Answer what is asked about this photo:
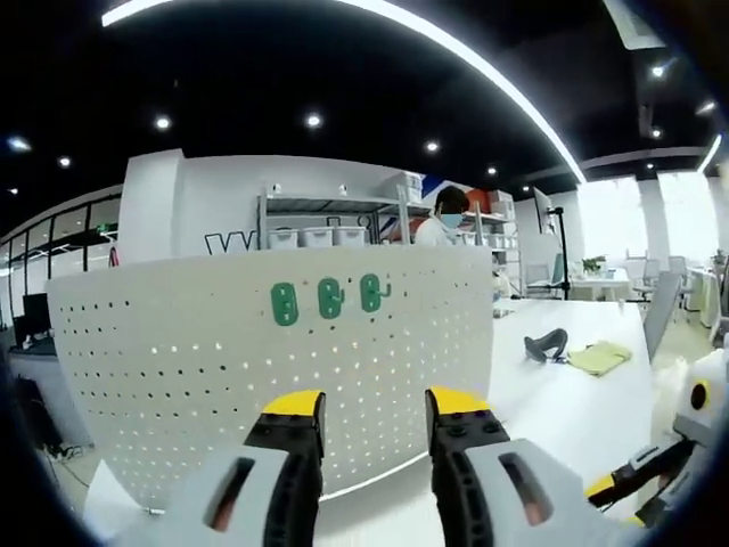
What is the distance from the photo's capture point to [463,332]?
37.4 cm

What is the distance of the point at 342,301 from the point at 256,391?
0.464 feet

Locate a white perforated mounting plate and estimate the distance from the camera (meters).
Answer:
(228, 353), 0.206 meters

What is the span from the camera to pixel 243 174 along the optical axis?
2.30 metres

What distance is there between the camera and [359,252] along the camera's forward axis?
0.28m

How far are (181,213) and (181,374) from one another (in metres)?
2.68

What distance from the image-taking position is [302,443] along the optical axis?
0.07 metres

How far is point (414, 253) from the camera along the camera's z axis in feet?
1.05

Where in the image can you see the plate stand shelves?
(330, 222)

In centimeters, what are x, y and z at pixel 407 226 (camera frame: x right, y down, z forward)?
(40.2, -57.5, 256.7)

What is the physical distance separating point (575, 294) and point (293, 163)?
380.7 cm

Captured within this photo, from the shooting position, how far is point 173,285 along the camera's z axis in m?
0.18

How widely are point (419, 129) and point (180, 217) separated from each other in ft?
10.21

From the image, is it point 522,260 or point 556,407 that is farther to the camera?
point 522,260

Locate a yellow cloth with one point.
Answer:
(599, 358)

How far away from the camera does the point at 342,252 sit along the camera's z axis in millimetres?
268

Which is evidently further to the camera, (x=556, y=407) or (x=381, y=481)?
(x=556, y=407)

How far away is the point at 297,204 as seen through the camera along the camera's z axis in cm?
222.6

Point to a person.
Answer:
(439, 222)

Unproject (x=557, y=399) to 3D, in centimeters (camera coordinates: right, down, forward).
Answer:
(45.3, 29.1, 39.4)
